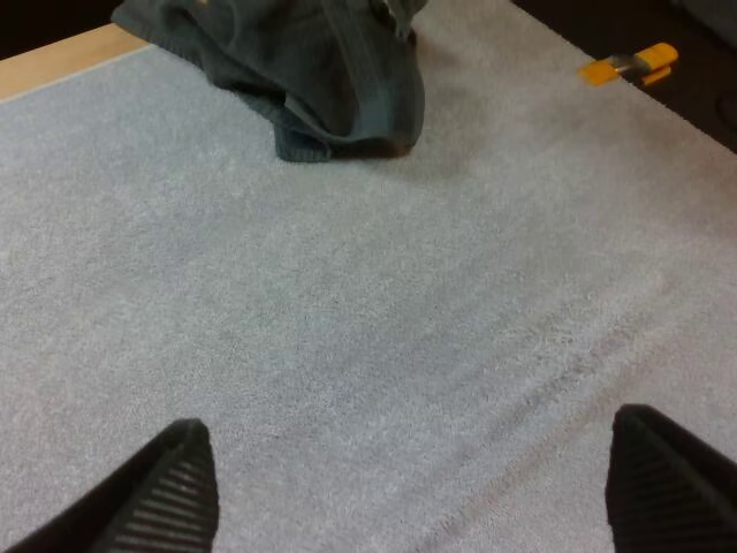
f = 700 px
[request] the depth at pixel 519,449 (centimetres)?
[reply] About 45.9 cm.
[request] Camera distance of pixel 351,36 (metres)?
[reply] 0.589 m, roughly.
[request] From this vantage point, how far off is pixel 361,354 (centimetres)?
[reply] Maybe 48.9 cm.
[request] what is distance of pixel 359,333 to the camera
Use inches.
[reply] I'd estimate 19.6 in.
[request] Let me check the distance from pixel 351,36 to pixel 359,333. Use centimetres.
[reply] My estimate is 25.9 cm.
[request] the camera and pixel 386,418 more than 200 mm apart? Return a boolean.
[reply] True
